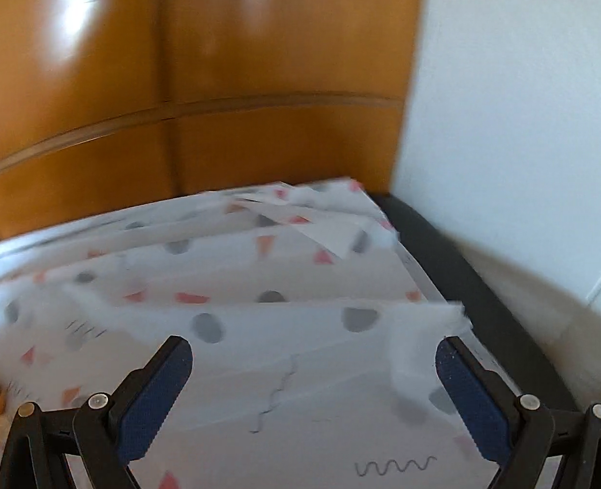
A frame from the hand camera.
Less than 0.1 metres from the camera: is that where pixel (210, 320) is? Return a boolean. false
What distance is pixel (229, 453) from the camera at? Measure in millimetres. about 195 millimetres
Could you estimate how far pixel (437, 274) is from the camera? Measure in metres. about 0.368 metres
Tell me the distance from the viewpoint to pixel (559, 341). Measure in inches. about 10.4 inches
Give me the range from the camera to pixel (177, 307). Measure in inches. about 10.5 inches
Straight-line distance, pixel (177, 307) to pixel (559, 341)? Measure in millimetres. about 461 millimetres
